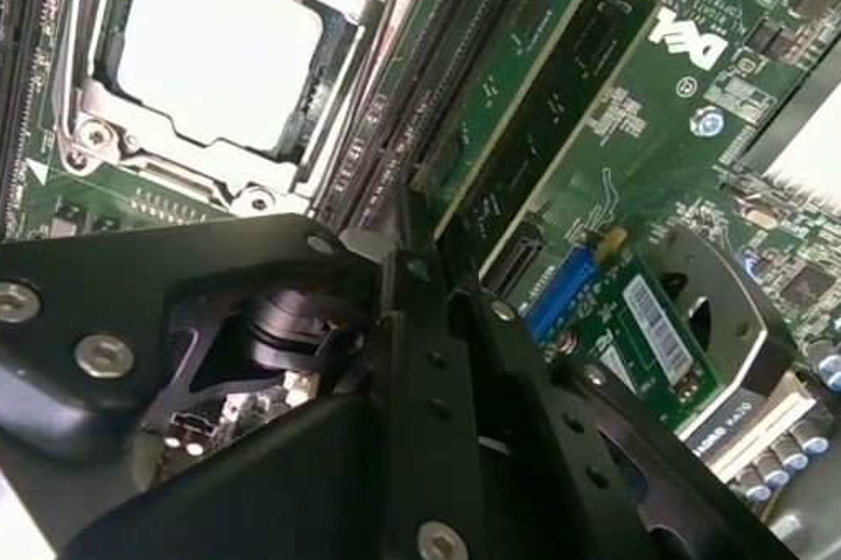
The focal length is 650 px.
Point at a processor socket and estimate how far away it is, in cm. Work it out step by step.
Position in the image: (244, 0)
Endpoints: (68, 22), (387, 55)
Span in pixels = sqrt((387 - 68)**2 + (55 - 22)**2) = 321 px
True span ~ 7.8 cm
Depth = focal length * true span / span in pixels = 650 * 7.8 / 321 = 15.8 cm
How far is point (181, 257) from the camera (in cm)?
9.6
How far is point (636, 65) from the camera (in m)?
0.16
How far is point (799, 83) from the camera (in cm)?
16.4
